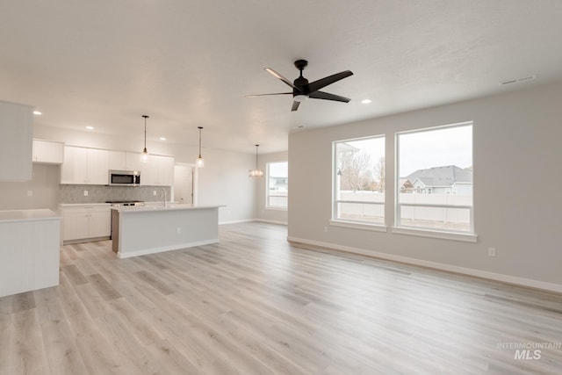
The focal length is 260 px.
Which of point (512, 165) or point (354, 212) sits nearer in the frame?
point (512, 165)

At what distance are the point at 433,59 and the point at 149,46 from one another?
298cm

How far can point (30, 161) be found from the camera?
3.48 m

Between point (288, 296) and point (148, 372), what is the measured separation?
1697 mm

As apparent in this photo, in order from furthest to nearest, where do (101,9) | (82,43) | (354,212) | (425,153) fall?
(354,212) > (425,153) > (82,43) > (101,9)

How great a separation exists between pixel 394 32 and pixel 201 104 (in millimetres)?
3092

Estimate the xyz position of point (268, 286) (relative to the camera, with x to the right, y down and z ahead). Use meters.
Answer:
(-0.17, 1.32, 3.52)

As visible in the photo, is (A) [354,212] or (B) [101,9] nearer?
(B) [101,9]

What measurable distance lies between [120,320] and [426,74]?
14.2 ft

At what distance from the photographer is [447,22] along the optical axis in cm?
224

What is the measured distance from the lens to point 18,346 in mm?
2141

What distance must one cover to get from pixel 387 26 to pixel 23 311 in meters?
4.55

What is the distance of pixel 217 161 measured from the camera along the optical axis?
9.27 meters

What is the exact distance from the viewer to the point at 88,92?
12.8 ft

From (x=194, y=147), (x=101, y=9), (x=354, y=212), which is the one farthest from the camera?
(x=194, y=147)

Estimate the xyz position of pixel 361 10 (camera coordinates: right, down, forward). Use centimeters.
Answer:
(64, -142, 212)

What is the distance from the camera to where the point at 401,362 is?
6.57ft

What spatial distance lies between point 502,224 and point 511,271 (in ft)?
2.20

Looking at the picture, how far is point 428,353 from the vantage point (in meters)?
2.11

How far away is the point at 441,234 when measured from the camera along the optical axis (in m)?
4.41

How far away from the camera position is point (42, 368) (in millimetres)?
1890

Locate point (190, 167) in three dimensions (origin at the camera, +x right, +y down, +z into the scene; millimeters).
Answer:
(-3011, -676, 8859)

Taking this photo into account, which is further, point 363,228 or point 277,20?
point 363,228
